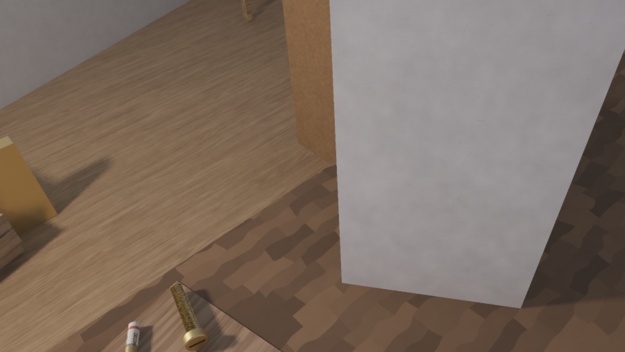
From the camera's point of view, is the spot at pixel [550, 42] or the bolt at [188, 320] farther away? the bolt at [188, 320]
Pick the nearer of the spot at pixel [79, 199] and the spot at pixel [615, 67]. the spot at pixel [615, 67]
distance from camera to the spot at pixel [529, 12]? 47.0 centimetres
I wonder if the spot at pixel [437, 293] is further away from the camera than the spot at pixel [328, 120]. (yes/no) no
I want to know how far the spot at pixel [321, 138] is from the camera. 237.8 centimetres
